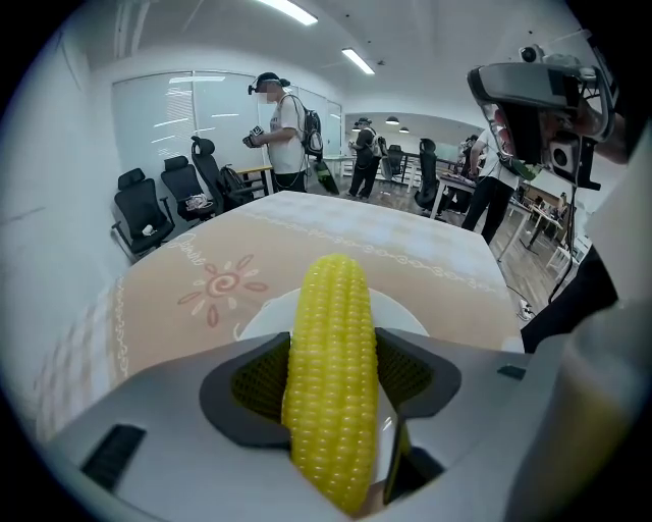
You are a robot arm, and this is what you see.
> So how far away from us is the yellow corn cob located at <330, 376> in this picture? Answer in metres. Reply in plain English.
I'd say 0.064 m.
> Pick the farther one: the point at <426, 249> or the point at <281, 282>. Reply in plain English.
I'd go with the point at <426, 249>.
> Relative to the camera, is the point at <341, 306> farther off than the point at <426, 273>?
No
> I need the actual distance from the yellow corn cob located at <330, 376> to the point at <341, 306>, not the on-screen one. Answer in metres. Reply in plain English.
0.043 m
